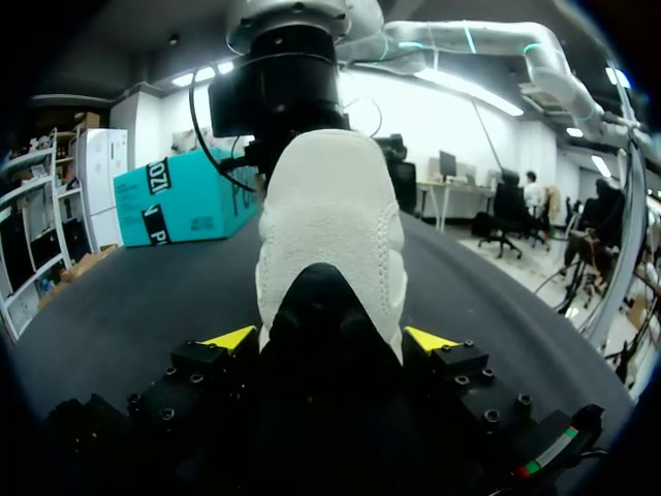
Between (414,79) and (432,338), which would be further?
(414,79)

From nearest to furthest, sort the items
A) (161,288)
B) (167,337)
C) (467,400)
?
(467,400) → (167,337) → (161,288)

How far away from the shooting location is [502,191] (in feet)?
7.418

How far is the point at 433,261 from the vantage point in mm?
250

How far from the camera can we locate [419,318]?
0.154 metres

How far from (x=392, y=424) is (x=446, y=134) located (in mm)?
3790

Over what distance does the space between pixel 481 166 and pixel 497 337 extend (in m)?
4.117

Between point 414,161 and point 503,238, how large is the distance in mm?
1695

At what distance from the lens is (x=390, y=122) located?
2.661 m

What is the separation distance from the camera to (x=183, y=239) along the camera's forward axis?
1.086ft

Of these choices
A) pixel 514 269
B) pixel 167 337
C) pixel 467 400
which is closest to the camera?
pixel 467 400

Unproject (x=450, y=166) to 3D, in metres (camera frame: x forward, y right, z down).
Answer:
(2.735, 1.796, -1.301)

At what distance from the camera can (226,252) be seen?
0.289 m

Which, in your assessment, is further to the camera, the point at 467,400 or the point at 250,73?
the point at 250,73

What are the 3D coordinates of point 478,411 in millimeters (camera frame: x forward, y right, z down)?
(39, 42, 45)

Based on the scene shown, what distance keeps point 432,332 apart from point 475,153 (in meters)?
4.065

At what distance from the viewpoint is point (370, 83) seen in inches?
95.23

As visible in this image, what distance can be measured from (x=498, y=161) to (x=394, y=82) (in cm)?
240.2

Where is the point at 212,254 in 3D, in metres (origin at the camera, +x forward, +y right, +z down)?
(0.281, -0.171, 0.002)

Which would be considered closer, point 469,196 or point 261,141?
point 261,141

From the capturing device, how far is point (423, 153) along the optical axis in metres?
2.848

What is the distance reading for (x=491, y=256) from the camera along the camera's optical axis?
6.913 feet

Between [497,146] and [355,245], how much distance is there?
4.605m
